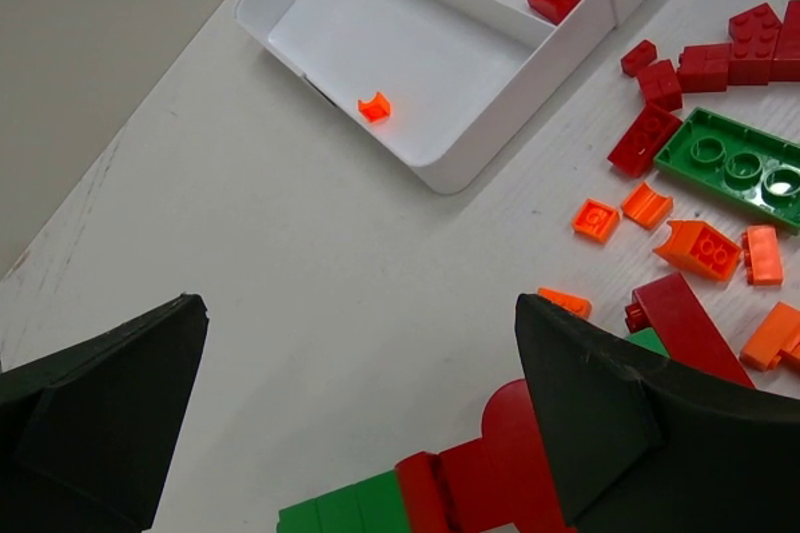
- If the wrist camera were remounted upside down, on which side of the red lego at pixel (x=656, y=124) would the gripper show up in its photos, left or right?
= right
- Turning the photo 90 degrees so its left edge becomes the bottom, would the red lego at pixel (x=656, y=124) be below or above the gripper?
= above
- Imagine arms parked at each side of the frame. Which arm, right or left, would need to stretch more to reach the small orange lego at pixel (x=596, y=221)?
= left
